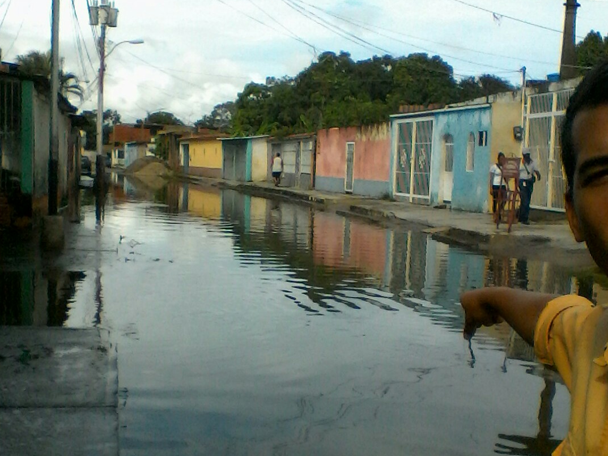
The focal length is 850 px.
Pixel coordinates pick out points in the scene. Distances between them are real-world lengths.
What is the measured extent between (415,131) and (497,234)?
509 inches

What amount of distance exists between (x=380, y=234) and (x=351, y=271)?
6445 millimetres

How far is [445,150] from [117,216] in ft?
36.4

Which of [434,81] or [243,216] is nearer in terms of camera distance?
[243,216]

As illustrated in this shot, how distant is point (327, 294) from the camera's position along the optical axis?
32.6 feet

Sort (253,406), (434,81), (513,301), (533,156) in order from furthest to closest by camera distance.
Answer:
(434,81), (533,156), (253,406), (513,301)

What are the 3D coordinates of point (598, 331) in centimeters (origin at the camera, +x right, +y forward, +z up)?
(50, 143, -17)

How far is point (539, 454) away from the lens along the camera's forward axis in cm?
469

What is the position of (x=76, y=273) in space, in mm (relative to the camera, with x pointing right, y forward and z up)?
(-2919, 10868, -581)

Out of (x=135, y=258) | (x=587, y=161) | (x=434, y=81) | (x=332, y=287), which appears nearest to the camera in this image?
(x=587, y=161)

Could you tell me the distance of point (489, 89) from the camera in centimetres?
5837

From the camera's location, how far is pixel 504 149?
23.0m

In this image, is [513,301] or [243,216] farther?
[243,216]

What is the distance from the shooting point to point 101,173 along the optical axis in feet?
107

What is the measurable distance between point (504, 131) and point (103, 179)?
16188mm

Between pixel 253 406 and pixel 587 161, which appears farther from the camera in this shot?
pixel 253 406

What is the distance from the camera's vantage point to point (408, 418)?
523cm

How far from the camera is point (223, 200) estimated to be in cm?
3161

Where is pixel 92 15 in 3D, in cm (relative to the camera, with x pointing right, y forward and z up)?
(-978, 3912, 983)

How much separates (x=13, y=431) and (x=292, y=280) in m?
6.47

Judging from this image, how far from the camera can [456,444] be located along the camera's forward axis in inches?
187

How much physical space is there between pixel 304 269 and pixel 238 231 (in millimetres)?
5858

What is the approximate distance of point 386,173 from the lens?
104 feet
